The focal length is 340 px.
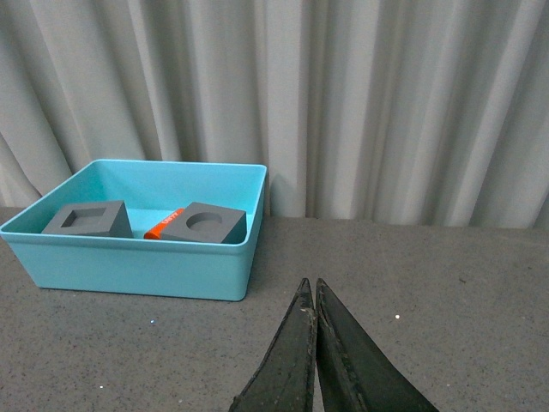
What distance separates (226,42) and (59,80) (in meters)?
0.275

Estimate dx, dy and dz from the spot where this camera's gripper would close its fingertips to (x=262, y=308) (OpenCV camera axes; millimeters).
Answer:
(-25, 106, 346)

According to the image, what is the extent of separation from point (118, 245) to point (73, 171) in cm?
34.7

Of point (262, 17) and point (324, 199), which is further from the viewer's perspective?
point (324, 199)

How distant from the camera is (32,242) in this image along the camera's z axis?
1.385ft

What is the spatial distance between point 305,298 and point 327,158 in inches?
21.57

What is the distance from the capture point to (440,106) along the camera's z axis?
0.524 m

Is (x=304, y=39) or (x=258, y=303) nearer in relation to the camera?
(x=258, y=303)

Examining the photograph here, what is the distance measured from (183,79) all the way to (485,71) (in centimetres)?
48.1

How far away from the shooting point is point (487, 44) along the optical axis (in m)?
0.497

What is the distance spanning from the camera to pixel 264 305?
452 millimetres

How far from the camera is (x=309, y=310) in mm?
82

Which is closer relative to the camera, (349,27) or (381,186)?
(349,27)

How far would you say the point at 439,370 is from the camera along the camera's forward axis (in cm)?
36.9

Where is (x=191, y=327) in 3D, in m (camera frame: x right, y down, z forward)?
(-0.103, 0.144, 0.420)

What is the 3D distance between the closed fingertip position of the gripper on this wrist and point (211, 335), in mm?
345

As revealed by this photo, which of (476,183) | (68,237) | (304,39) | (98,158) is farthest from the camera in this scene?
(98,158)

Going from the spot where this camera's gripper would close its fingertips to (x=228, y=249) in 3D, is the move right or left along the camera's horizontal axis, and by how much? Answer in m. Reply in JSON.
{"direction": "left", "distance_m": 0.062}

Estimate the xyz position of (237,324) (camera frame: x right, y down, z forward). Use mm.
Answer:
(-47, 142, 424)

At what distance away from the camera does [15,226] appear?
0.445 metres

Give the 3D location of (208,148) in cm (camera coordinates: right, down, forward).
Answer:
(-11.8, -11.0, 61.1)

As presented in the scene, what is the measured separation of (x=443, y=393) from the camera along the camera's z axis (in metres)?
0.346

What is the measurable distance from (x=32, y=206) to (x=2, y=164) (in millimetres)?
236

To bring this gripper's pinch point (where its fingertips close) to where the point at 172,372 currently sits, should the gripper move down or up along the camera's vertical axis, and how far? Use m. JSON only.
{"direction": "down", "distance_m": 0.153}

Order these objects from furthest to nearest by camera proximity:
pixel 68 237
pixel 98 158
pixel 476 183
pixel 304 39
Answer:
pixel 98 158
pixel 476 183
pixel 304 39
pixel 68 237

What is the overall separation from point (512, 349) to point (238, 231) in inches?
14.36

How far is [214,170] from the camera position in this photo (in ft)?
1.989
